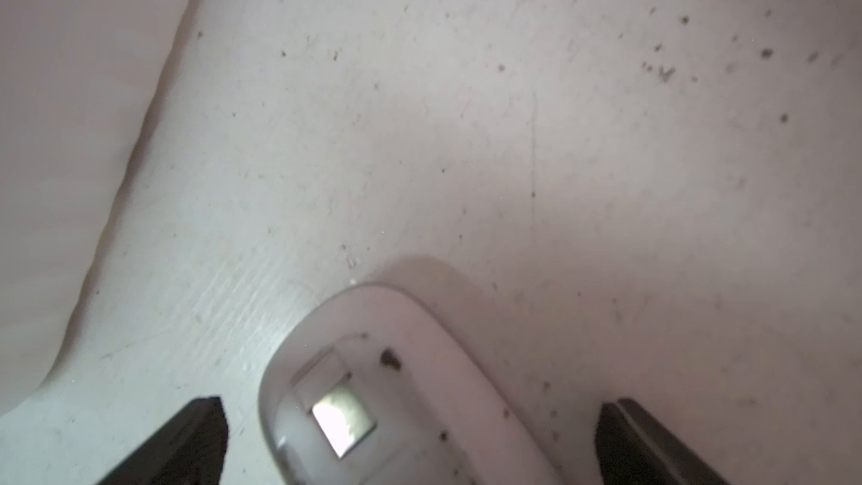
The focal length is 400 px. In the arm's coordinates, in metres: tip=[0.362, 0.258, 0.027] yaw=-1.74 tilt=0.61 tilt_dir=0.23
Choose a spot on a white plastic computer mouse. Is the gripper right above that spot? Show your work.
White plastic computer mouse: at (412, 465)
Going straight down, the gripper lands at: (421, 423)
Error right in the picture ≈ 0.000 m
Error up in the picture ≈ -0.005 m
Picture right, in the arm's axes = (cos(yaw), sin(yaw)) = (cos(-1.74), sin(-1.74)) = (-0.168, -0.986)
Picture up, in the arm's axes = (-sin(yaw), cos(yaw)) = (0.986, -0.168)
Move = error right × picture right + error up × picture up = 0.000 × (-0.168, -0.986) + (-0.005) × (0.986, -0.168) = (-0.005, 0.001) m
New position = tip + move = (0.362, 0.258) + (-0.005, 0.001) = (0.357, 0.259) m
Length of the move = √((-0.005)² + 0.001²) = 0.005 m
Lined up (within 0.02 m)? 0.005 < 0.02, so yes
